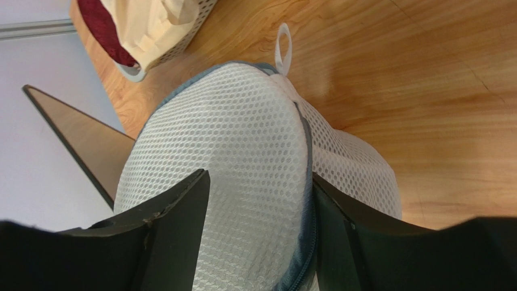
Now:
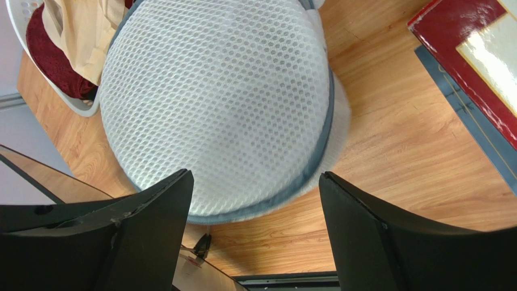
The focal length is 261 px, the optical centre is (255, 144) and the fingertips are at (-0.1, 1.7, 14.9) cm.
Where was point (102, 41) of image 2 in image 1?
[155, 31]
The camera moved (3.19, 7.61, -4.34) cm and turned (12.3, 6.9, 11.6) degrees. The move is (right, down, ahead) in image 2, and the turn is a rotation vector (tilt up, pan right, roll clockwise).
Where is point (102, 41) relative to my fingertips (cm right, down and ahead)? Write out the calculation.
Match in image 1: (155, 31)
Lens distortion: small
Corrected for the turn = (155, 31) rotated by (-12.3, -6.9, -11.6) degrees = (109, 113)
Disparity in y = 113 - 41 = 72 px
Pixels from centre = 113 - 144 = -31 px
Depth = (focal length * move down - pixels from centre * move ahead) / disparity = (261 * 7.61 - (-31) * (-4.34)) / 72 = (1986.21 - 134.54) / 72 = 1851.67 / 72 = 25.7 cm
Right of the camera = (x - centre x) * depth / focal length = (102 - 255) * 25.7 / 261 = -15.1 cm
Down from the camera = (y - centre y) * depth / focal length = (41 - 144) * 25.7 / 261 = -10.1 cm
Offset = (right, down, depth) - fingertips = (-15.1, -10.1, 25.7) - (-0.1, 1.7, 14.9) = (-15.0, -11.8, 10.8) cm
Is that point where the fingertips would close? no
